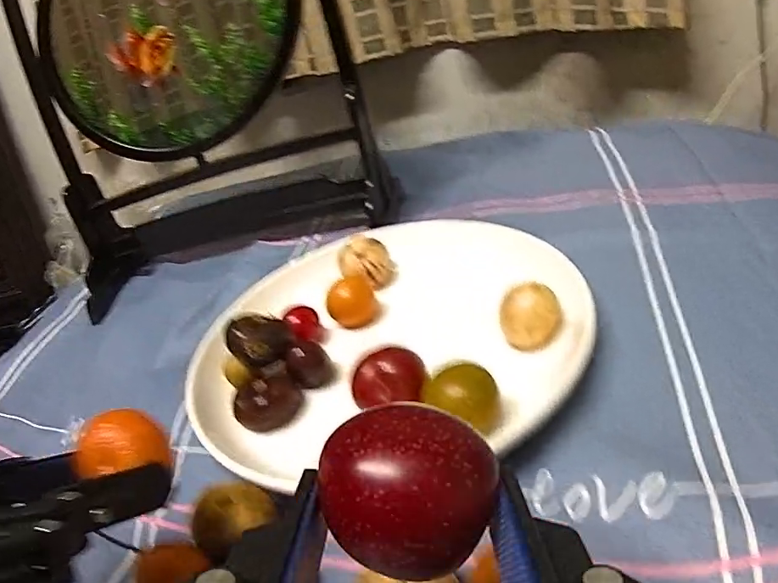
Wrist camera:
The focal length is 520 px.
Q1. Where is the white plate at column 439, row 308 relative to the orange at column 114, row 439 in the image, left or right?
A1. right

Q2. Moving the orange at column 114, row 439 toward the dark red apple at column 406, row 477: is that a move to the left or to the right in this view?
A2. right

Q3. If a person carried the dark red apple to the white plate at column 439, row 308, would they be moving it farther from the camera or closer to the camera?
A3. farther

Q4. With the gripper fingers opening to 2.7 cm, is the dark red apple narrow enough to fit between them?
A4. Nope.

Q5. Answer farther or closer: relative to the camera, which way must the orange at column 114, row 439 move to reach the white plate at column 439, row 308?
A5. farther

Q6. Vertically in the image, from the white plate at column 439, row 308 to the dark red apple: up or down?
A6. down

